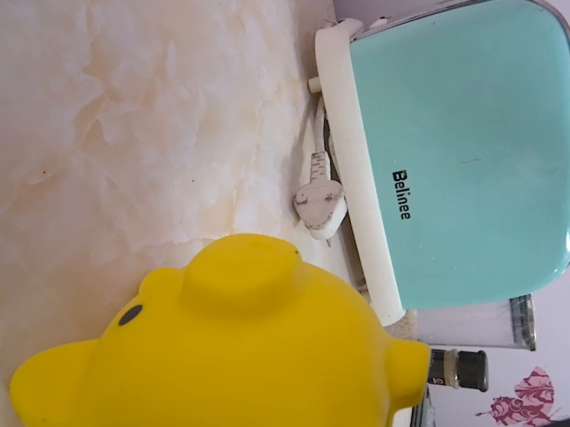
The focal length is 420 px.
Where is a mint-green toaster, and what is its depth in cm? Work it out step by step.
Position in the image: (451, 90)
Edge pixels: (436, 7), (490, 301)
Apparent size = √((490 - 436)² + (301 - 7)²) = 299 px
True size ≈ 25.5 cm
Distance from the camera = focal length × true size / apparent size = 420 × 25.5 / 299 = 35.8 cm
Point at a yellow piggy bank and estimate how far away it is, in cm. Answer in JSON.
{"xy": [231, 398], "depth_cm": 9.4}
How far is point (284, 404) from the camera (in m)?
0.09
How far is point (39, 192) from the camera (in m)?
0.14
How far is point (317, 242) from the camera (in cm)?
34.1
